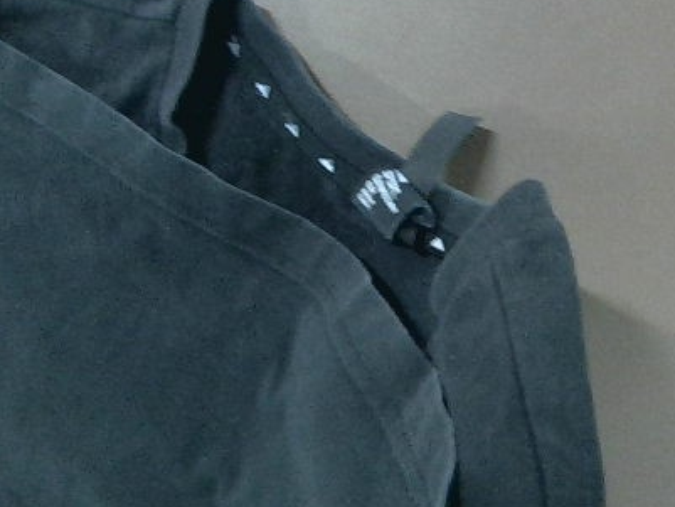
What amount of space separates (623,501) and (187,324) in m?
0.18

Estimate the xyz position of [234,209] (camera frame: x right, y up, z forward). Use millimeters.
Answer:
(-38, 16, 291)

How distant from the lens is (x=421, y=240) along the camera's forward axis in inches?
10.94

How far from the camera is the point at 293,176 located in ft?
0.98

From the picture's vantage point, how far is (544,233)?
0.575ft

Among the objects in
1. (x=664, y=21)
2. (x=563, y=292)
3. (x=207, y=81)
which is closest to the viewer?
(x=563, y=292)

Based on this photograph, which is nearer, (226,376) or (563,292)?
(563,292)

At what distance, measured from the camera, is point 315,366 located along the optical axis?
27.1cm

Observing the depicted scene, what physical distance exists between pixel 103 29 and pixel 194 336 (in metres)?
0.13

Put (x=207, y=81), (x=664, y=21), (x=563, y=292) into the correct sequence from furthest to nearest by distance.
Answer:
(x=207, y=81), (x=664, y=21), (x=563, y=292)

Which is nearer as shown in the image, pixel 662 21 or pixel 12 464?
pixel 662 21

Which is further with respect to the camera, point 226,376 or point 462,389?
point 226,376

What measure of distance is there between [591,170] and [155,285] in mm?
169

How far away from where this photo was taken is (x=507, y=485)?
0.17 meters

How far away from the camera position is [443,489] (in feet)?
0.58

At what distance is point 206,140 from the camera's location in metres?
0.30

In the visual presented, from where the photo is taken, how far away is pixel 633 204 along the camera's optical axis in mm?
283

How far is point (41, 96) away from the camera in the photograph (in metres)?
0.31

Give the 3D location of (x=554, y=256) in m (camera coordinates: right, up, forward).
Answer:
(0.049, -0.001, 0.173)

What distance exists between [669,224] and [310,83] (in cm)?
14.4

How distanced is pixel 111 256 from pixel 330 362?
0.10 meters

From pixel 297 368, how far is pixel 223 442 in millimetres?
39

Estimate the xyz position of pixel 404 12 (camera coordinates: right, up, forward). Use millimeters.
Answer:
(26, 94, 299)
